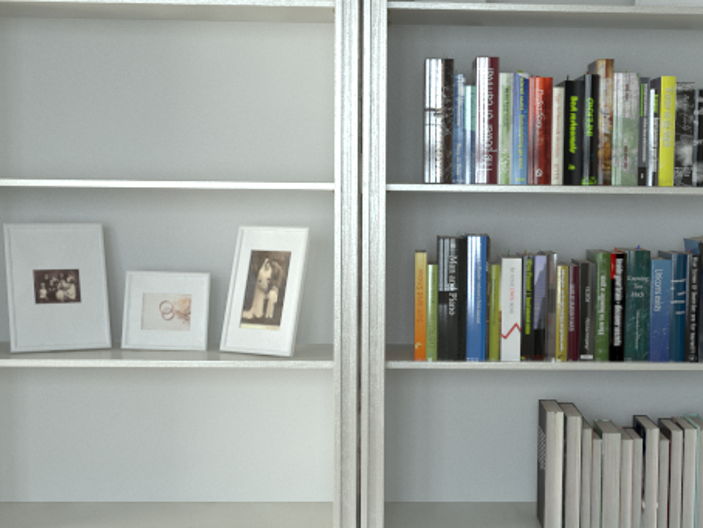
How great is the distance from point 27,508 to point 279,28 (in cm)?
134

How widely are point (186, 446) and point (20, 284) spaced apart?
586 millimetres

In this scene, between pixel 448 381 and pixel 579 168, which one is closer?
pixel 579 168

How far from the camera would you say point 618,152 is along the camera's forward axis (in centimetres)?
314

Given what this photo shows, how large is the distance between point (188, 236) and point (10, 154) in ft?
1.57

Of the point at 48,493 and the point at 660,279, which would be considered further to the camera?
the point at 48,493

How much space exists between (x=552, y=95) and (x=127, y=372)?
1273mm

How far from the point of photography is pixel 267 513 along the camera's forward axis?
3404mm

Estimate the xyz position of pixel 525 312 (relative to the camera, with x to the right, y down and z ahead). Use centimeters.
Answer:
(40, 11, 317)

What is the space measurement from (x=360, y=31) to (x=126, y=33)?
65cm

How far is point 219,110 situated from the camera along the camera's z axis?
3466 millimetres

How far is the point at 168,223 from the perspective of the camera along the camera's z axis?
11.4 feet

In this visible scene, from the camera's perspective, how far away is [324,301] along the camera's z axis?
137 inches

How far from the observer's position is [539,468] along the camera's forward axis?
329 centimetres

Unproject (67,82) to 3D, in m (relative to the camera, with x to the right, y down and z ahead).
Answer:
(-0.70, -0.44, 3.48)

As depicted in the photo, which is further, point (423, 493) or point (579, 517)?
point (423, 493)

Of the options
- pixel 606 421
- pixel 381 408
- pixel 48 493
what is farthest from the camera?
pixel 48 493

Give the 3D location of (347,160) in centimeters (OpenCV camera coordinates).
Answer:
(-1, -23, 309)

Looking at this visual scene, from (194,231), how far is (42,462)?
70 cm

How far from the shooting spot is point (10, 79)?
348 cm

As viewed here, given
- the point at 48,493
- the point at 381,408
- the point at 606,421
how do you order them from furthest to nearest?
the point at 48,493, the point at 606,421, the point at 381,408

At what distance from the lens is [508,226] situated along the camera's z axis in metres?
3.46

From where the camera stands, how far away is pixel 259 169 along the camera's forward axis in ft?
11.4
